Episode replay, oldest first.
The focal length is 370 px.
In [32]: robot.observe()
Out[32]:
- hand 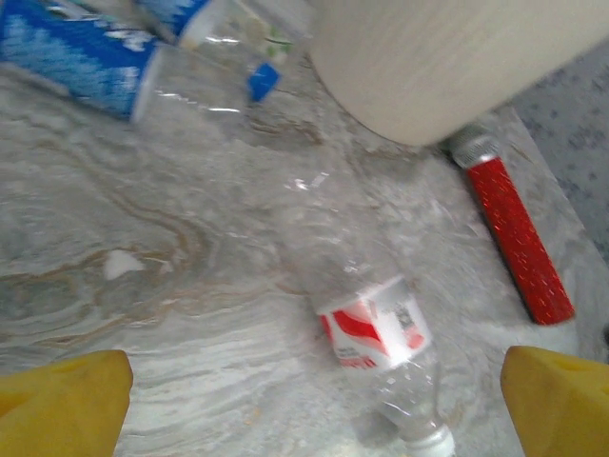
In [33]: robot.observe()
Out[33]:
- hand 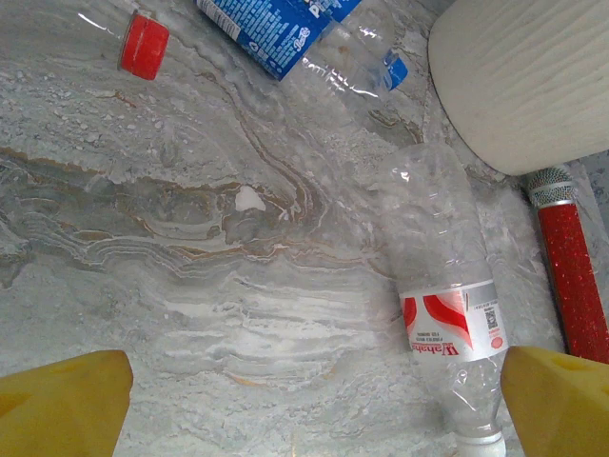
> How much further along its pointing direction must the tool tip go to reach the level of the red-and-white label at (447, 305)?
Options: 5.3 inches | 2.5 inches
5.3 inches
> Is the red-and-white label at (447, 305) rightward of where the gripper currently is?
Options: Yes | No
Yes
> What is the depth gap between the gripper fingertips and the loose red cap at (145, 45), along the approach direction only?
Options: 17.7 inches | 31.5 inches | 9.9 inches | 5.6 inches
5.6 inches
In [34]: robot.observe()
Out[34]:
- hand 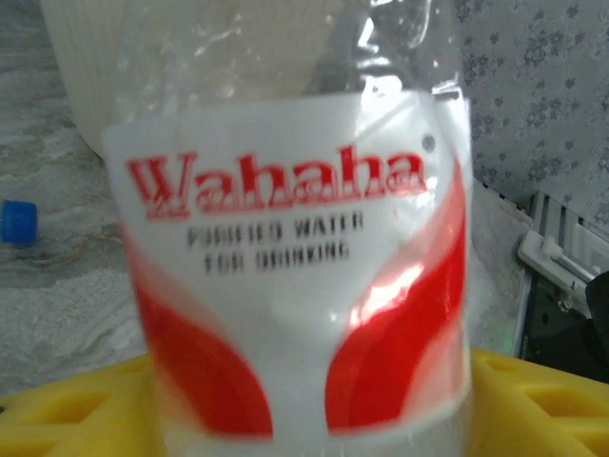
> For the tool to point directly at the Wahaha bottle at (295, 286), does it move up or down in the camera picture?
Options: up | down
up
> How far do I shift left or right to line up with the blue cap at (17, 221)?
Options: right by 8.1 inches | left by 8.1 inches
left by 8.1 inches
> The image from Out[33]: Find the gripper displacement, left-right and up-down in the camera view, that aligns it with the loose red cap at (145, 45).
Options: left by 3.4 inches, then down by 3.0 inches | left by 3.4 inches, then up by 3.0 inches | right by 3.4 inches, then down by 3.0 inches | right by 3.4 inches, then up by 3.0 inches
left by 3.4 inches, then up by 3.0 inches
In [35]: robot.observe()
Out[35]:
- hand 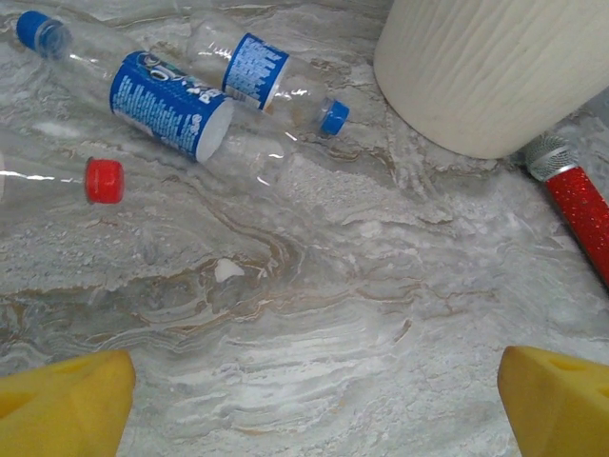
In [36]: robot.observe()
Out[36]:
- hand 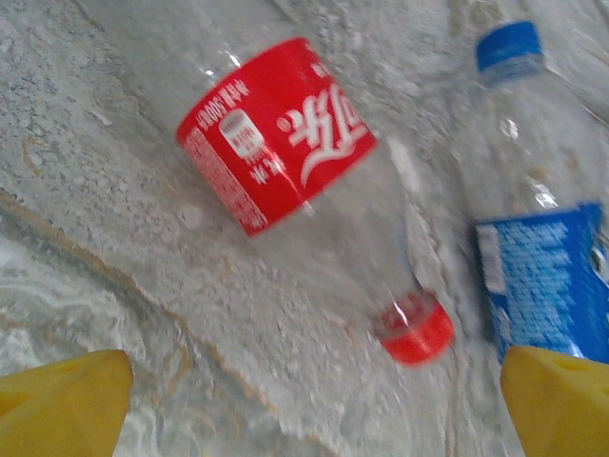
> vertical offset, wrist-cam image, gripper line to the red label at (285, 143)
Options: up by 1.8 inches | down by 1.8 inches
up by 1.8 inches
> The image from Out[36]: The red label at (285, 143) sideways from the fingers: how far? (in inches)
left by 0.4 inches
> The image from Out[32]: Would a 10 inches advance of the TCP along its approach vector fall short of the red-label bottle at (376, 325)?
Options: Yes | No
No
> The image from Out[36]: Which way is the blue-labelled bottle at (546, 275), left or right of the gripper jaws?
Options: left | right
right
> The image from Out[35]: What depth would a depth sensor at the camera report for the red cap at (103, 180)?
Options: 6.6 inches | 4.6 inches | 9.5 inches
9.5 inches
